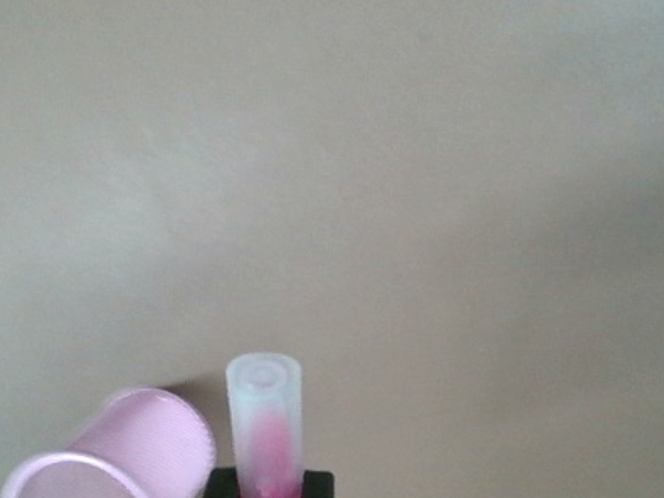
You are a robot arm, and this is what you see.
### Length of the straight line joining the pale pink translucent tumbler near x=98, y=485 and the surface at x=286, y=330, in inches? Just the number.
6.4

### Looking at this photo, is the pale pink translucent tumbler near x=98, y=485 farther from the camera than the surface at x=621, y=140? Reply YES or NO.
YES

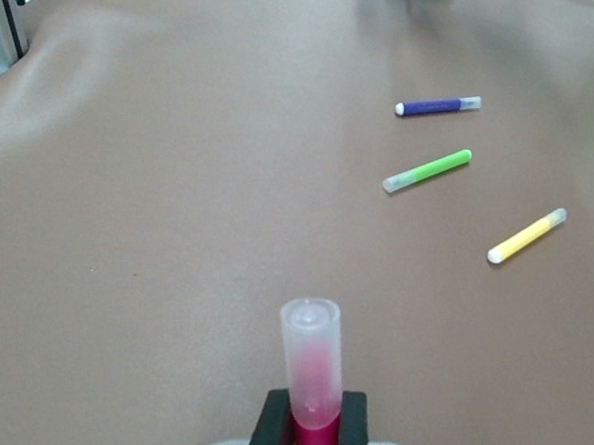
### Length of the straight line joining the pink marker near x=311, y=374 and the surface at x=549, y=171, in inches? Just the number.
23.2

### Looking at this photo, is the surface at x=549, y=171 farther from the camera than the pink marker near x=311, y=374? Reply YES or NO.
YES

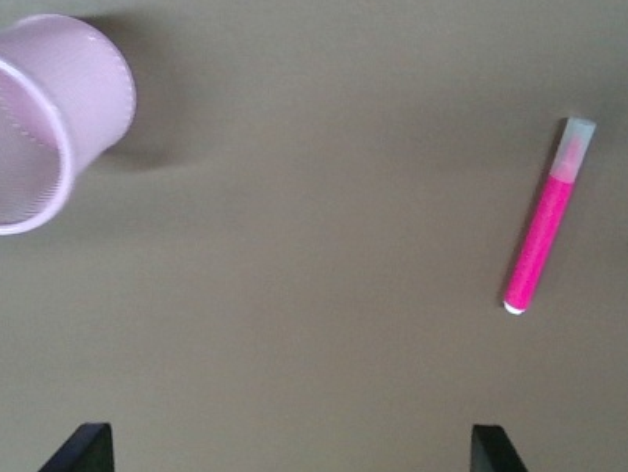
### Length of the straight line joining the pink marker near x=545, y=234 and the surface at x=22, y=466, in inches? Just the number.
18.2

